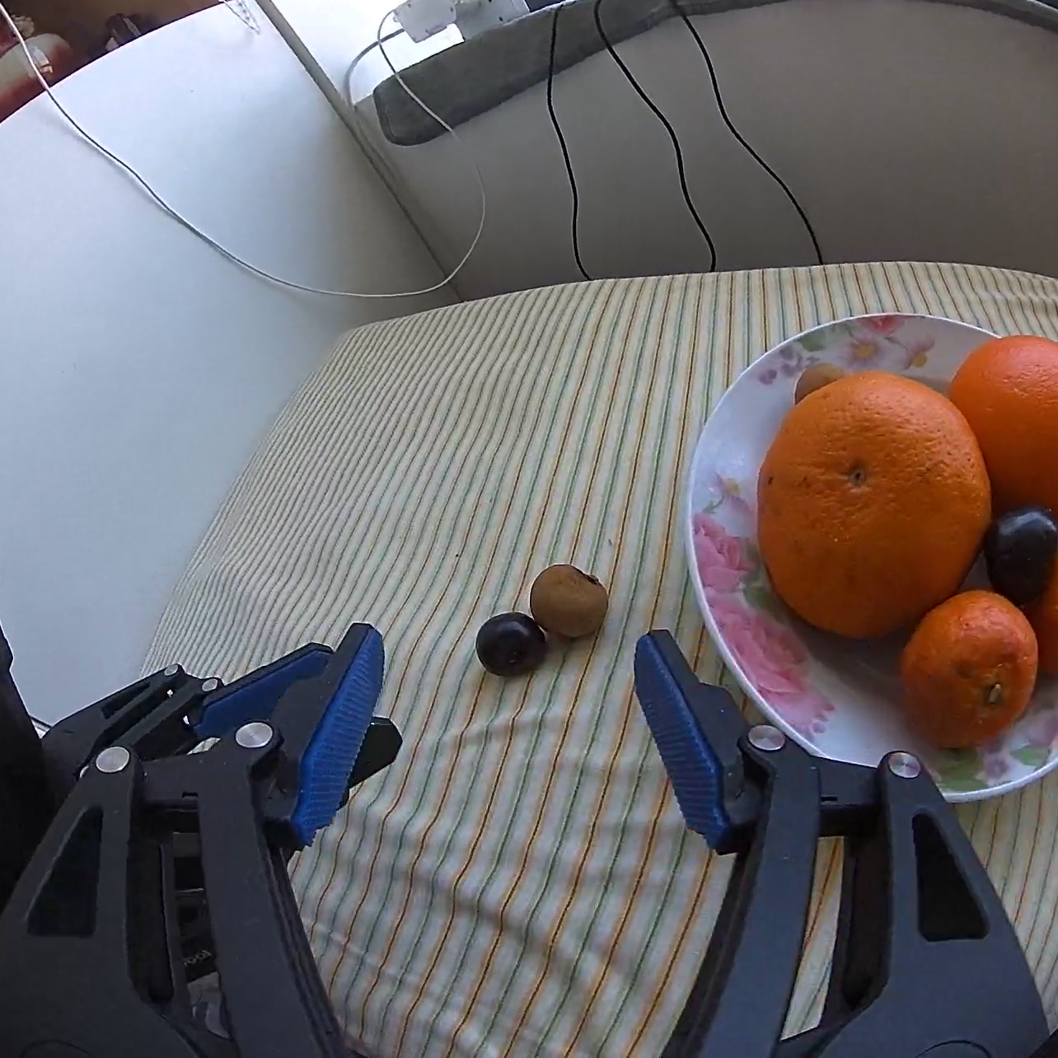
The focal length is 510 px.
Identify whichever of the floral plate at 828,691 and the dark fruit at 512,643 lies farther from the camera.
The dark fruit
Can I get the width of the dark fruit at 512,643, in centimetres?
2.5 centimetres
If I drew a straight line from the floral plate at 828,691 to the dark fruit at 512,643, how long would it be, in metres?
0.104 metres
